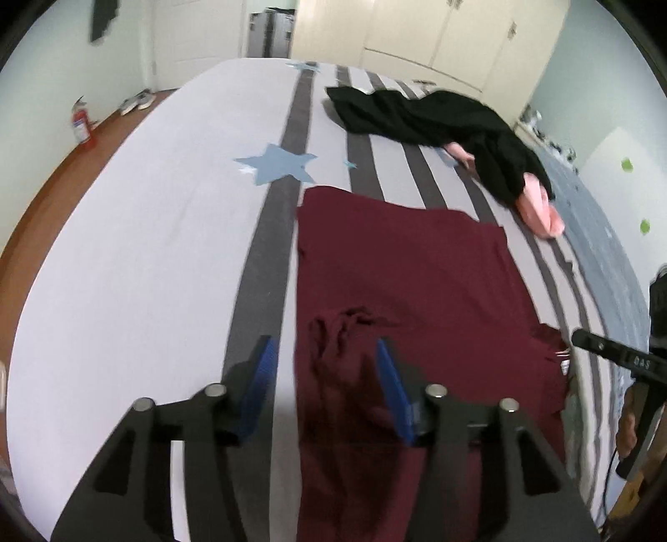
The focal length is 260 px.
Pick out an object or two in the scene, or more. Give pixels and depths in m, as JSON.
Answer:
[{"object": "bed", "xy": [145, 259], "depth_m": 0.200}, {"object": "maroon shirt", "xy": [408, 292], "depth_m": 0.219}, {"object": "black garment", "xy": [425, 116], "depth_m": 0.395}]

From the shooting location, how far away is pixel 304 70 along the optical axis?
567 millimetres

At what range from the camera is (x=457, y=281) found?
0.237 m

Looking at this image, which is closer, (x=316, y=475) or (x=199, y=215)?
(x=316, y=475)

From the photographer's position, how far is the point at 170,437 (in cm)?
6.0

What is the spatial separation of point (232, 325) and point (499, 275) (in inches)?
11.42

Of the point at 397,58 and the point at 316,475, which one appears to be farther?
the point at 397,58

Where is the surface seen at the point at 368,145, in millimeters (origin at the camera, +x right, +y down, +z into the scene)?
(66, -202, 364)

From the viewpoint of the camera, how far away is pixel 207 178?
0.876 ft

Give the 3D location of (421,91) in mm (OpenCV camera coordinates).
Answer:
(327, -630, 671)

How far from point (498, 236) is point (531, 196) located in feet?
0.570

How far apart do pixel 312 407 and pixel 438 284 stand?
16.0 cm

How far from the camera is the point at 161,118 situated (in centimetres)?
33.9

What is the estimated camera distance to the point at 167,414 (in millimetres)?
62

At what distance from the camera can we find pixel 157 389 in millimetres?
147

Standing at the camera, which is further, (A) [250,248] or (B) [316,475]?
(A) [250,248]

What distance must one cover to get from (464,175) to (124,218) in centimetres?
51.5

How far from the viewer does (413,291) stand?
221 millimetres
